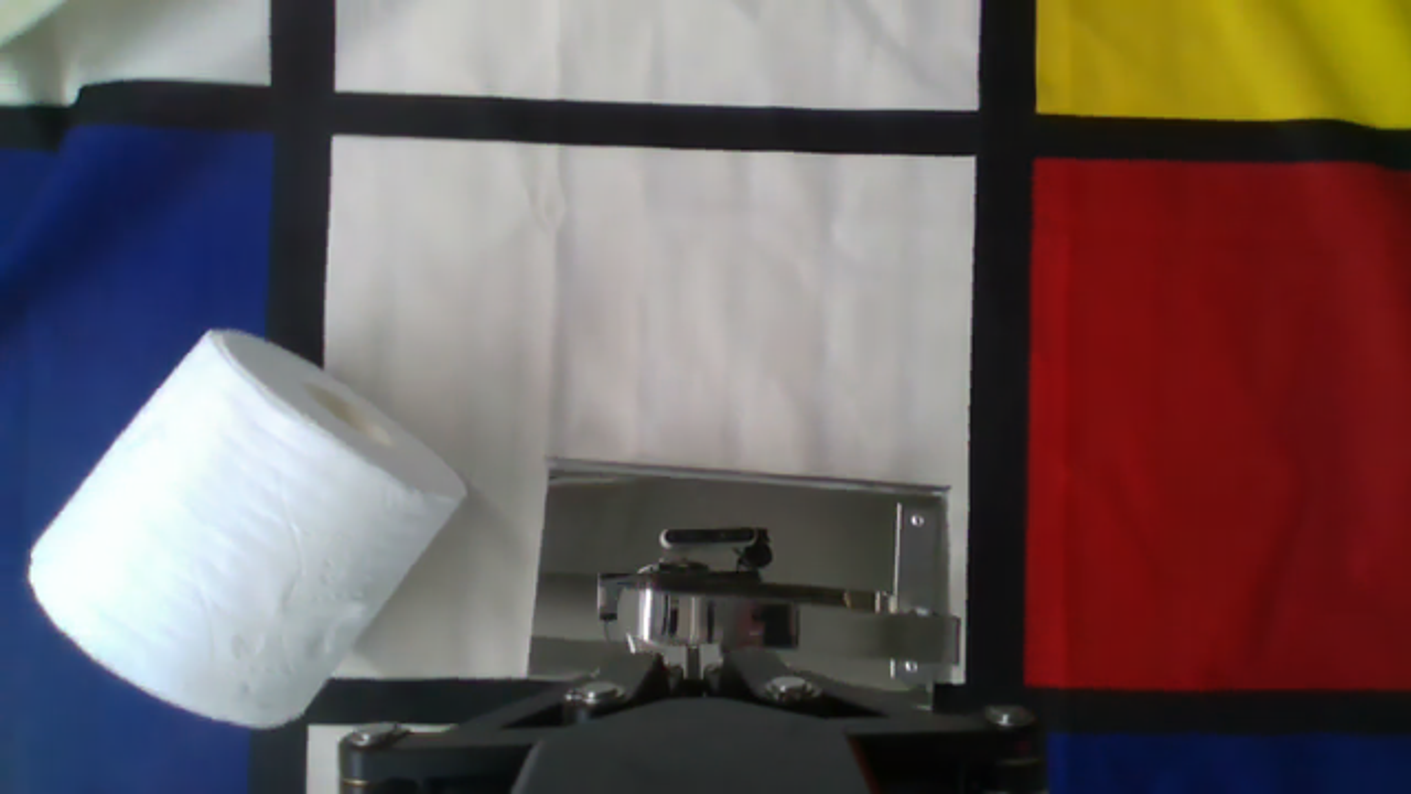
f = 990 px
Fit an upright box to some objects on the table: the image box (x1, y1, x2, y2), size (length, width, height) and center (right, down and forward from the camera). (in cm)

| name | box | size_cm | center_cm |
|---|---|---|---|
| white toilet paper roll | [29, 331, 465, 728] | [11.0, 10.7, 10.6] | [-16.7, 4.9, 39.3] |

